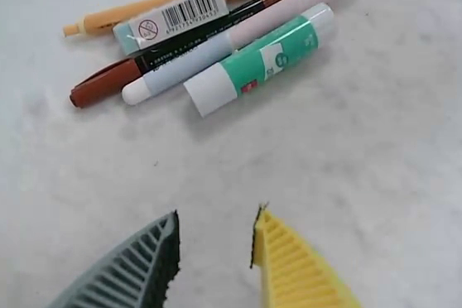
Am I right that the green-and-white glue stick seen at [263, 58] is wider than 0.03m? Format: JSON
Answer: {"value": false}
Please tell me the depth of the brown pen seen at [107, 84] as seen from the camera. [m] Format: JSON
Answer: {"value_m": 0.209}
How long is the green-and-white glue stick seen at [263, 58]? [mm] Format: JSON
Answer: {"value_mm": 85}
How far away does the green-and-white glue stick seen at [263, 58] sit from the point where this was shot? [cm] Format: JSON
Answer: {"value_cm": 19.1}
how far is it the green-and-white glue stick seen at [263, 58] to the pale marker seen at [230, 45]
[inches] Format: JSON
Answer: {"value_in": 1.1}
